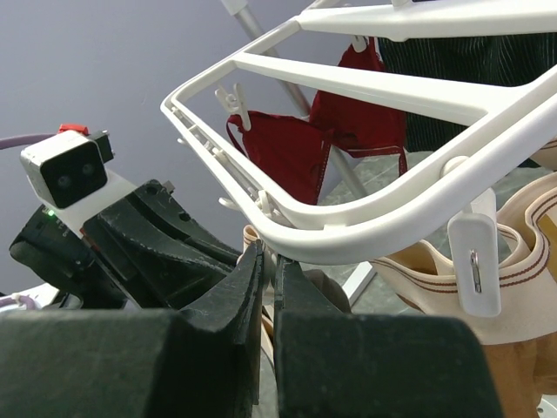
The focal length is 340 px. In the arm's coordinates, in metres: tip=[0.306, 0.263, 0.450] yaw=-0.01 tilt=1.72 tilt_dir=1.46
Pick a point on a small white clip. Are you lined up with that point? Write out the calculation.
Small white clip: at (473, 228)
Where the gripper would land if it went straight down: (273, 249)
Offset right in the image: about 0.074 m
Offset up in the image: about -0.016 m (measured in the arm's xy plane; from this camera angle, the point appears above the landing spot)
Image right, in the arm's axes = (cos(yaw), sin(yaw)) = (cos(-0.01), sin(-0.01)) = (1.000, -0.010)
Image up, in the arm's axes = (-sin(yaw), cos(yaw)) = (0.010, 1.000)
Move = offset right * image right + offset up * image up = 0.074 * (1.000, -0.010) + (-0.016) * (0.010, 1.000) = (0.074, -0.017) m
Goal = tip + move = (0.306, 0.263) + (0.074, -0.017) = (0.380, 0.246) m
Distance to move = sqrt(0.074^2 + (-0.017)^2) = 0.076 m
Lined up (within 0.02 m)? 0.076 >= 0.02, so no
